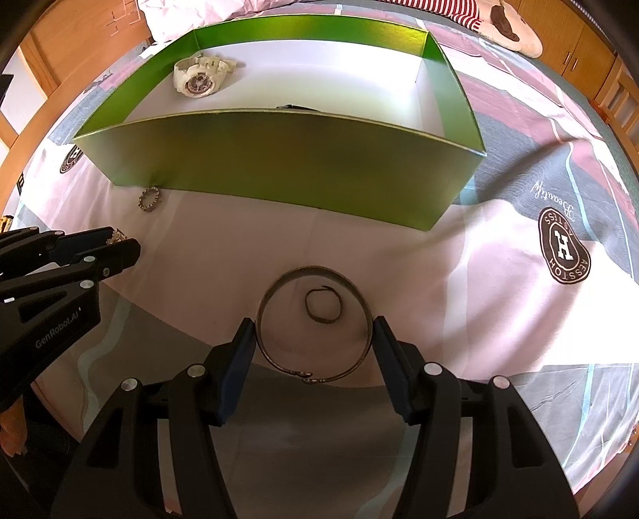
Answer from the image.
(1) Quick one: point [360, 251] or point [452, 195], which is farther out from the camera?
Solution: Point [360, 251]
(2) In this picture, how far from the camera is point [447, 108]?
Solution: 122 mm
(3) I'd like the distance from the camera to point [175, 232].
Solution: 151 mm
